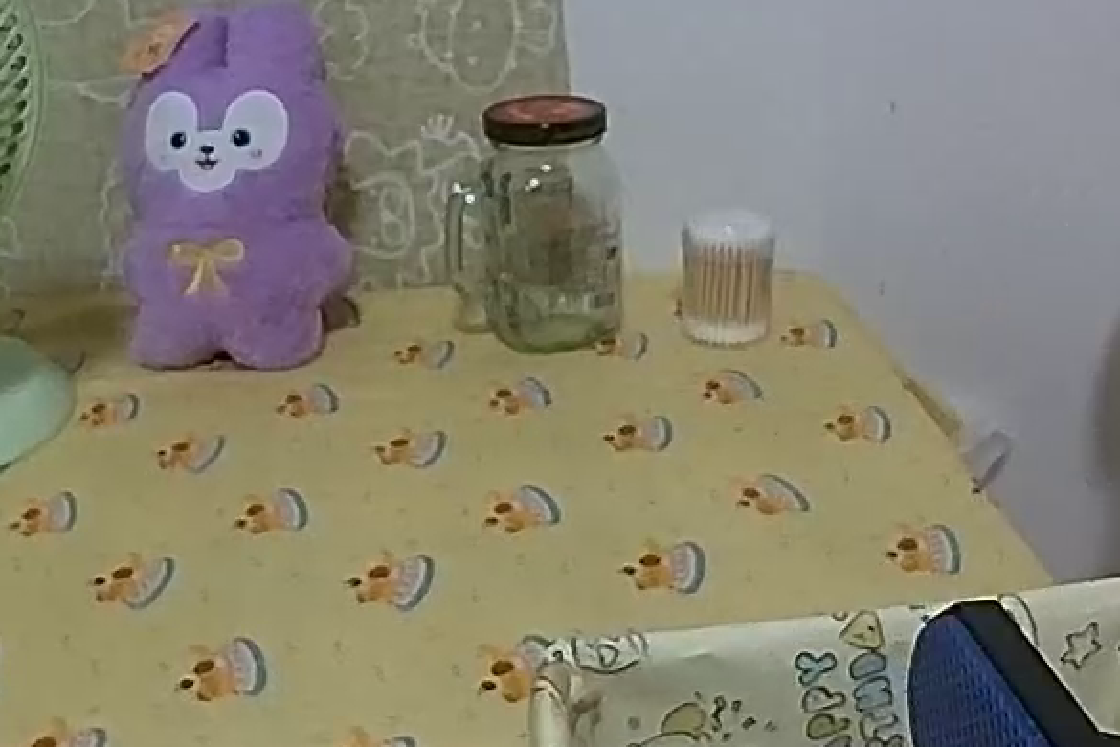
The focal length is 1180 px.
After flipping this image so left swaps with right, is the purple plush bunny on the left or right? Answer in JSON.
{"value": "right"}
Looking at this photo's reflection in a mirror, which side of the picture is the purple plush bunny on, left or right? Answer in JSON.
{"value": "right"}
